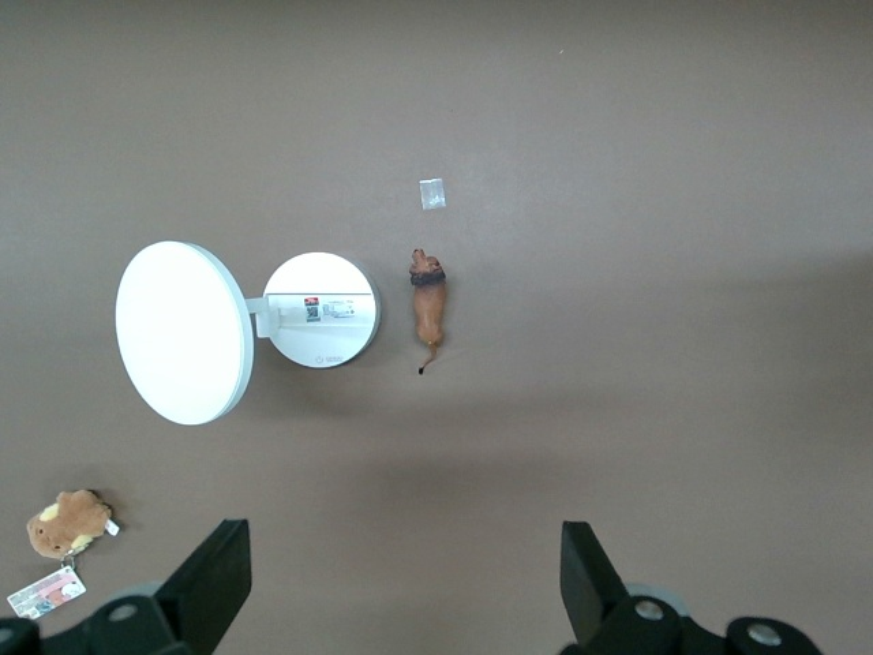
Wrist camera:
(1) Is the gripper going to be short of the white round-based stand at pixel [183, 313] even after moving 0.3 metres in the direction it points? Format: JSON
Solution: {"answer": false}
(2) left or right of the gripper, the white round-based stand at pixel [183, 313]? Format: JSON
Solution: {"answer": "left"}
